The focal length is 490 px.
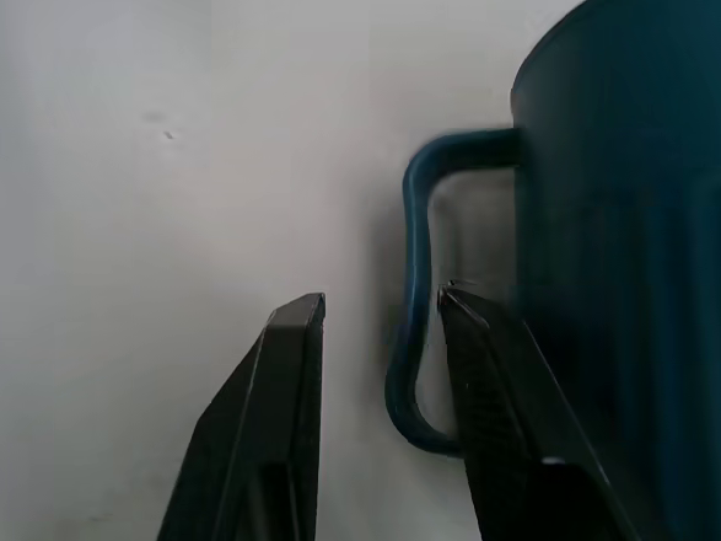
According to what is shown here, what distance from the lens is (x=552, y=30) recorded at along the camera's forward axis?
3.44 inches

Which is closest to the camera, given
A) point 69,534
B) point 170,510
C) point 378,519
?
point 170,510

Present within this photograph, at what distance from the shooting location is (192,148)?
0.481ft

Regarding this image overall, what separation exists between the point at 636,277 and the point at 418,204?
0.181 ft

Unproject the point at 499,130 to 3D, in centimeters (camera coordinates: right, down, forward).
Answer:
(3.0, -3.0, 10.5)

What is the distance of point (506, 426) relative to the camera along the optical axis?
63 mm

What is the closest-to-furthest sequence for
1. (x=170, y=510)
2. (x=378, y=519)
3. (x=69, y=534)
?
(x=170, y=510) → (x=378, y=519) → (x=69, y=534)

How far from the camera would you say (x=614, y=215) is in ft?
0.234

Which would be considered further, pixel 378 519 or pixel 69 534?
pixel 69 534

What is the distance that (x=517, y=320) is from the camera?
0.078m

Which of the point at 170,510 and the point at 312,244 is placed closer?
the point at 170,510

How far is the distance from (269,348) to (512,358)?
0.035m

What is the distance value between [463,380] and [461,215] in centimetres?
6.4

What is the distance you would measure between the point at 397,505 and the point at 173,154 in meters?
0.116

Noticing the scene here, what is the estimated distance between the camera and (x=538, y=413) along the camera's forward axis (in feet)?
0.199

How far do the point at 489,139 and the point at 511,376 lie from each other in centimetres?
5.9

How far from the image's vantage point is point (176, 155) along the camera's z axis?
146mm

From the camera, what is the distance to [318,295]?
0.093 m

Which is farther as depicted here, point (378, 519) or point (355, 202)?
point (355, 202)

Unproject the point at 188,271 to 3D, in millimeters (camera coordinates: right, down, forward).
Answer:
(-47, 0, 133)

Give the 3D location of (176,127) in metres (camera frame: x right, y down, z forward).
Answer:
(-0.057, -0.044, 0.149)

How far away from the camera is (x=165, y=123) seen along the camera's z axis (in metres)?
0.149

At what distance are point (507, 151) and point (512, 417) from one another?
2.53 inches
